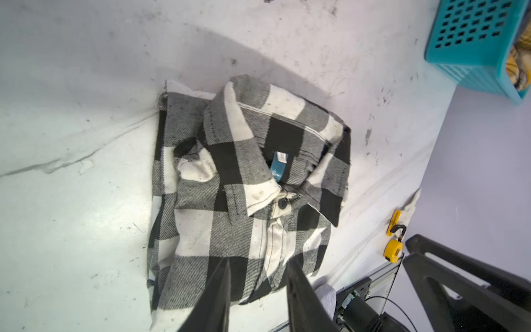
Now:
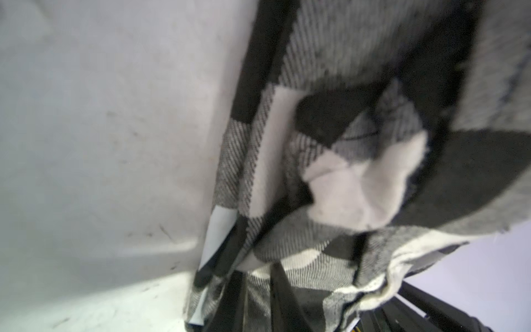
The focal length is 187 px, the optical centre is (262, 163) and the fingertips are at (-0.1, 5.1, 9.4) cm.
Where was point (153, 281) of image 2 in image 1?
[135, 255]
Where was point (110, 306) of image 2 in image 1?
[115, 269]
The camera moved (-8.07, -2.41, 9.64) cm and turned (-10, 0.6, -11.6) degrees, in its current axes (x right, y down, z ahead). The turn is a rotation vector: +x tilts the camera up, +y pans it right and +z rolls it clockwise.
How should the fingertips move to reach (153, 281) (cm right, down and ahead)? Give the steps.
Match in image 1: (135, 255)
Lens distortion: small
Corrected for the turn = (135, 255) rotated by (10, -0.6, 11.6) degrees = (127, 193)
Parallax in y = 193 - 281 = -88 px
Pixels from centre = 193 - 163 = 30 px
Depth = (focal length * move down - pixels from centre * move ahead) / parallax = (187 * (-2.41) - 30 * 9.64) / (-88) = (-450.67 - 289.2) / (-88) = -739.87 / (-88) = 8.4 cm
Right of the camera ~ -4.9 cm
Down from the camera ~ 5.0 cm
From the fingertips = (right, down, depth) - fingertips = (-4.9, 5.0, 8.4) - (-0.1, 5.1, 9.4) = (-4.8, -0.1, -1.0) cm
Between the fingers? maybe
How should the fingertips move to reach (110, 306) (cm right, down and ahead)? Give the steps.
Match in image 1: (115, 269)
Lens distortion: small
Corrected for the turn = (115, 269) rotated by (10, -0.6, 11.6) degrees = (107, 201)
Parallax in y = 201 - 306 = -105 px
Pixels from centre = 201 - 163 = 38 px
Depth = (focal length * move down - pixels from centre * move ahead) / parallax = (187 * (-2.41) - 38 * 9.64) / (-105) = (-450.67 - 366.32) / (-105) = -816.99 / (-105) = 7.8 cm
Right of the camera ~ -6.4 cm
Down from the camera ~ 5.6 cm
From the fingertips = (right, down, depth) - fingertips = (-6.4, 5.6, 7.8) - (-0.1, 5.1, 9.4) = (-6.3, 0.5, -1.6) cm
Between the fingers? no
